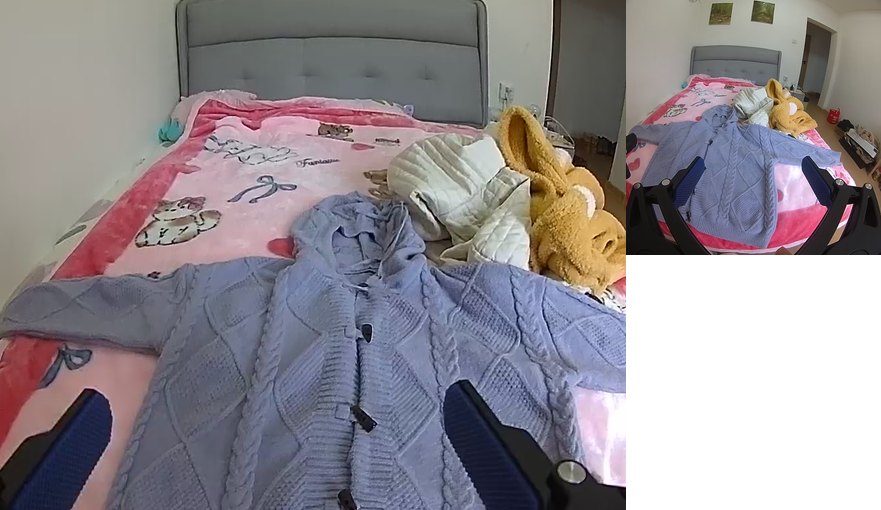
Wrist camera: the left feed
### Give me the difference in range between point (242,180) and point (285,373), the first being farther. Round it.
24 inches.

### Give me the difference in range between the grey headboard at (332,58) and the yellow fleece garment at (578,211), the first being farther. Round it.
50 inches.

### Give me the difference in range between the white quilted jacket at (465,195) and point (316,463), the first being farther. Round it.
13 inches.

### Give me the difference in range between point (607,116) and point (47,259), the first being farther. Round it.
92 inches.

